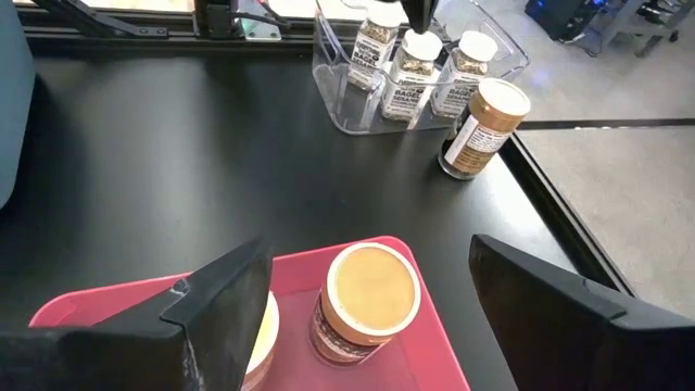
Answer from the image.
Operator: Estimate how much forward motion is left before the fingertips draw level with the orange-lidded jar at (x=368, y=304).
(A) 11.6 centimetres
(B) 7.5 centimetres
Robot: (B) 7.5 centimetres
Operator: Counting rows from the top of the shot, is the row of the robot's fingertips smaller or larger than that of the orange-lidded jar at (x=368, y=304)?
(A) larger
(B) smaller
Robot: (B) smaller
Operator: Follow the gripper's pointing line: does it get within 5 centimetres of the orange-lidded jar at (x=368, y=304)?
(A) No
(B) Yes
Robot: (A) No
